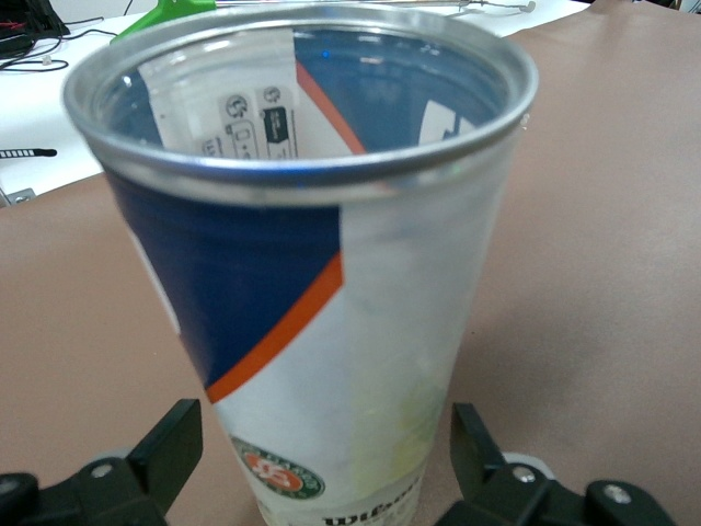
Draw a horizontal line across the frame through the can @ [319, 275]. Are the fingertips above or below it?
below
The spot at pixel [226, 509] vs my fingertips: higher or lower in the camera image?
lower
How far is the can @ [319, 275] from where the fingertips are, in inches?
4.8 inches
